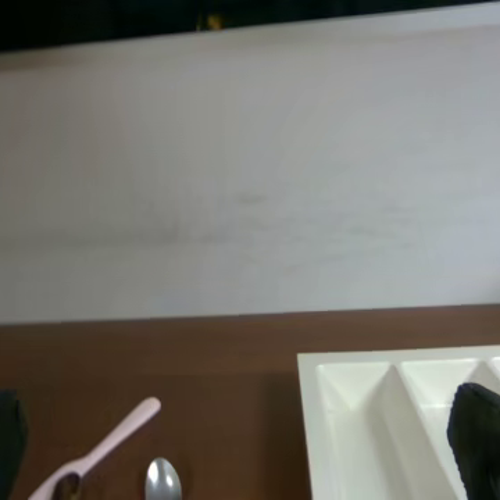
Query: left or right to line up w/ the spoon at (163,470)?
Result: Left
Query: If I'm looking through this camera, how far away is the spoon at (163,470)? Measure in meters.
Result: 0.344 m
